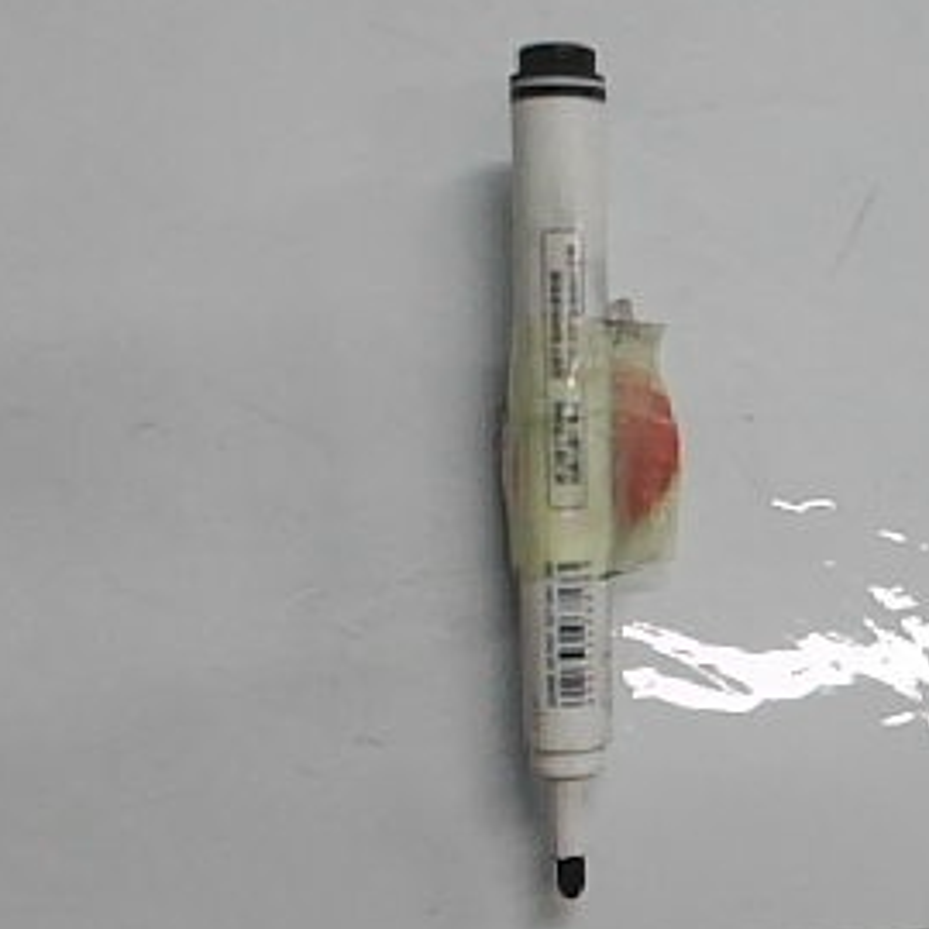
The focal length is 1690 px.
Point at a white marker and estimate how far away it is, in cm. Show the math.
Pixel: (562, 369)
Edges: (560, 46), (560, 892)
Size in the image = 892 - 46 = 846 px
Actual size ~ 13.4 cm
Distance = focal length * actual size / size in the image = 1690 * 13.4 / 846 = 26.8 cm
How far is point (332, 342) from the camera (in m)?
0.29
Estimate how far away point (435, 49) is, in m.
0.29
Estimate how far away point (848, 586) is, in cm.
29.6
